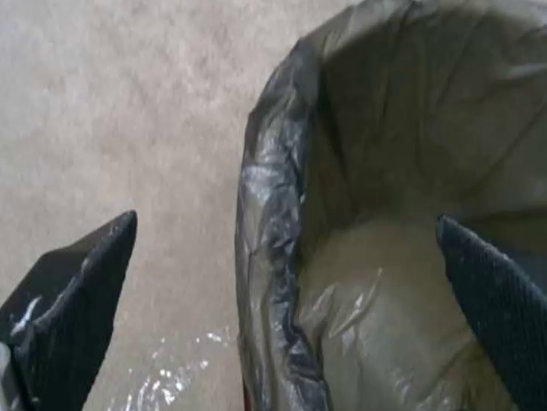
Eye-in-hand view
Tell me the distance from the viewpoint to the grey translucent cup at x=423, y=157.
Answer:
not in the image
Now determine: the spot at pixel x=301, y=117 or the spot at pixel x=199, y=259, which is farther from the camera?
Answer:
the spot at pixel x=199, y=259
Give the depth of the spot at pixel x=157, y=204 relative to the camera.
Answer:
42.2 centimetres
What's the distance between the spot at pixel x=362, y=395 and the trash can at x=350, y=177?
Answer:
17.3 centimetres
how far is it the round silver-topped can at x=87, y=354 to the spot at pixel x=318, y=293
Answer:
can't see any round silver-topped can
